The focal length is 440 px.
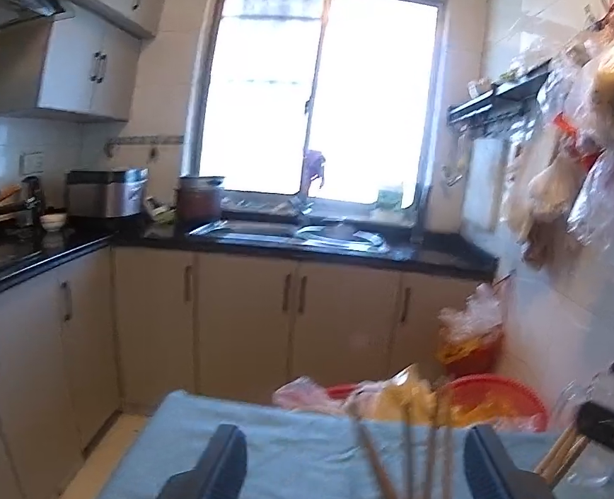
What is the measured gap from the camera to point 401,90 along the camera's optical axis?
78.44 inches

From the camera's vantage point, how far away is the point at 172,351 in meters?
1.62

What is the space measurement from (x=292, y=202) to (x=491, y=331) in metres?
1.10

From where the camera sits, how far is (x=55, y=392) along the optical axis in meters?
1.18

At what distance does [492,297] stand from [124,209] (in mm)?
1350

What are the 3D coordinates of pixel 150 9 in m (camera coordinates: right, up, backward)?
(-0.771, 1.176, -1.775)

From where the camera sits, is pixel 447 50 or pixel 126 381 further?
pixel 447 50

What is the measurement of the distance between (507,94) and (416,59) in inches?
33.64

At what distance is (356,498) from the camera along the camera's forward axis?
1.426 feet

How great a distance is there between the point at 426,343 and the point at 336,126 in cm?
111.5

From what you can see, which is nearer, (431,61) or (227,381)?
(227,381)

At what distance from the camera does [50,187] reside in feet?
5.99

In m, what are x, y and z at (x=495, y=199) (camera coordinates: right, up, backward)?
(0.690, 0.203, -1.507)

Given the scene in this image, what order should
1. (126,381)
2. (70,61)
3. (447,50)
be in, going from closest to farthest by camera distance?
(70,61), (126,381), (447,50)

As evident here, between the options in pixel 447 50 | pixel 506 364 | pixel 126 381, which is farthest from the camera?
pixel 447 50

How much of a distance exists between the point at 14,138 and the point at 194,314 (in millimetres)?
1119

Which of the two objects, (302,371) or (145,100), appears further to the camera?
(145,100)

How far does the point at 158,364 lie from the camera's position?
1637mm

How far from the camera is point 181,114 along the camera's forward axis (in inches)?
78.73

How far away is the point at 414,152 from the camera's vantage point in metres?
2.03

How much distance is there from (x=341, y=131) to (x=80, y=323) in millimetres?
1418

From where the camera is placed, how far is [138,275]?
1.57 meters

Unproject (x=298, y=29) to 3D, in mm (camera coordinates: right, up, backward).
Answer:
(-68, 1121, -2006)
